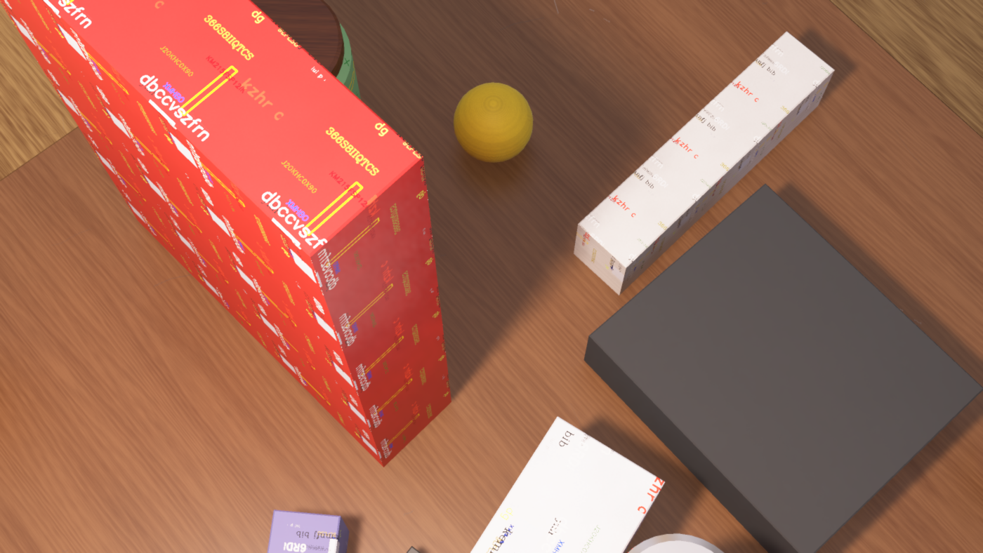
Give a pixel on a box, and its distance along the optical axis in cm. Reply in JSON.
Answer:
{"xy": [264, 193], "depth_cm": 46.3}

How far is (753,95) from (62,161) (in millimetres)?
428

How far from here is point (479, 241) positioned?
0.80 meters

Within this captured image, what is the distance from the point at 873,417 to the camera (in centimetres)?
71.4

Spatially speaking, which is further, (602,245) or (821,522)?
(602,245)

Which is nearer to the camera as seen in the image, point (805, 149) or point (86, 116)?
point (86, 116)

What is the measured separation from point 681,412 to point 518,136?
0.20 m

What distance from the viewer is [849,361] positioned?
2.382 feet

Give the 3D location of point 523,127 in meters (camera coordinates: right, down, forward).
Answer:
(0.019, -0.090, 0.790)

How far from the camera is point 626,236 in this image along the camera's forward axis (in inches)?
29.67

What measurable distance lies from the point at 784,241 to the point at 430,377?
0.22 metres

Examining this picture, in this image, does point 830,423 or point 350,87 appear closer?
point 830,423

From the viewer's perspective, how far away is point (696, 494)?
74.6cm

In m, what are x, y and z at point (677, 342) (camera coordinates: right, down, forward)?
(0.103, 0.036, 0.730)

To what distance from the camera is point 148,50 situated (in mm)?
484

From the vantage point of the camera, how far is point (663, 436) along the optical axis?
2.450ft

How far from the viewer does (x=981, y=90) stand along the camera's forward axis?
1.74m

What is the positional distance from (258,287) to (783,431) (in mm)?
295
